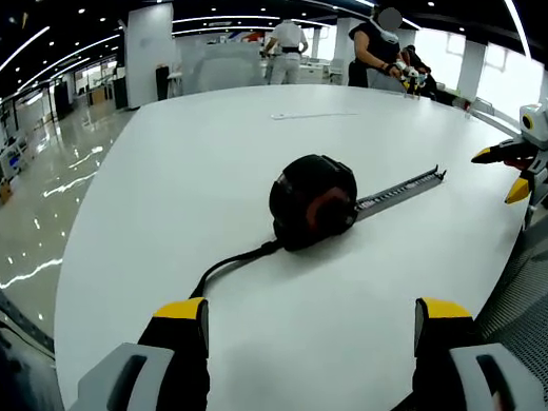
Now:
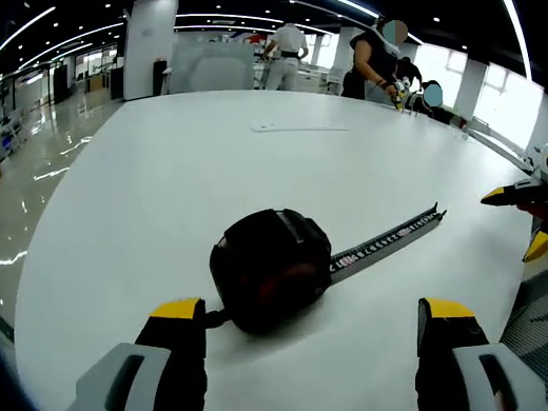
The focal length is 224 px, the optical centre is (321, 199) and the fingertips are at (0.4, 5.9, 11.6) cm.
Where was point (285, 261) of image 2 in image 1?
[328, 183]
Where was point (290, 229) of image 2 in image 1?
[329, 163]
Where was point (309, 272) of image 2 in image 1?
[343, 198]
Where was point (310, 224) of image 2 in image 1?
[341, 165]
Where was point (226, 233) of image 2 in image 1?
[284, 171]
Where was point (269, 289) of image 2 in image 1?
[315, 207]
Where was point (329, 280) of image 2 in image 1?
[355, 214]
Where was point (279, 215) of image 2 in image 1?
[320, 157]
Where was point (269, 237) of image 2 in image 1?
[315, 168]
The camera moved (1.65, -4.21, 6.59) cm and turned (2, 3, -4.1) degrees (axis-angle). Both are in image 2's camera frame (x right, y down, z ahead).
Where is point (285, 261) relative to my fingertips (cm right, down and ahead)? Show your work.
Same point in image 1: (328, 183)
Lens distortion: small
Corrected for the turn = (328, 183) rotated by (-2, -3, 4.1) degrees = (317, 191)
Parallax in y = 191 - 261 = -70 px
Pixels from centre = 191 - 199 = -8 px
Depth = (focal length * move down - pixels from centre * move ahead) / parallax = (224 * (-4.21) - (-8) * 6.59) / (-70) = (-943.04 - (-52.72)) / (-70) = -890.32 / (-70) = 12.7 cm
Right of the camera ~ -2.2 cm
Down from the camera ~ 3.7 cm
From the fingertips = (right, down, depth) - fingertips = (-2.2, 3.7, 12.7) - (0.4, 5.9, 11.6) = (-2.6, -2.2, 1.1) cm
Between the fingers? no
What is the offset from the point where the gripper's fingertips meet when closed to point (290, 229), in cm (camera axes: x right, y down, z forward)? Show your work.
Same point in image 1: (329, 163)
Lens distortion: small
Corrected for the turn = (329, 163) rotated by (-2, -3, 4.1) degrees = (320, 171)
Parallax in y = 171 - 229 = -58 px
Pixels from centre = 171 - 199 = -28 px
Depth = (focal length * move down - pixels from centre * move ahead) / parallax = (224 * (-4.21) - (-28) * 6.59) / (-58) = (-943.04 - (-184.52)) / (-58) = -758.52 / (-58) = 13.1 cm
Right of the camera = (x - centre x) * depth / focal length = (290 - 321) * 13.1 / 224 = -1.8 cm
Down from the camera = (y - centre y) * depth / focal length = (229 - 199) * 13.1 / 224 = 1.8 cm
From the fingertips = (right, down, depth) - fingertips = (-1.8, 1.8, 13.1) - (0.4, 5.9, 11.6) = (-2.2, -4.1, 1.5) cm
Between the fingers? no
